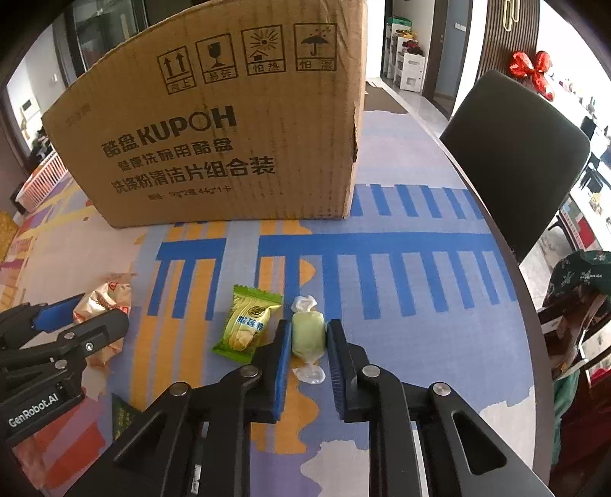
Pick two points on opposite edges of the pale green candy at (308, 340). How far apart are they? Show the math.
Actual span: about 2.7 cm
Endpoints: (308, 311), (308, 363)
Apparent span = 363 - 311 = 52 px
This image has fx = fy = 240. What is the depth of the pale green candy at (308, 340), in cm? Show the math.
Depth = focal length * actual span / apparent span = 240 * 2.7 / 52 = 12.5 cm
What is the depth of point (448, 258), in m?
0.149
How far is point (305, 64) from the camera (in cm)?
7.3
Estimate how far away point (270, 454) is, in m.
0.092
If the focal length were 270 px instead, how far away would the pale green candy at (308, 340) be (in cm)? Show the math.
Depth = focal length * actual span / apparent span = 270 * 2.7 / 52 = 14.0 cm
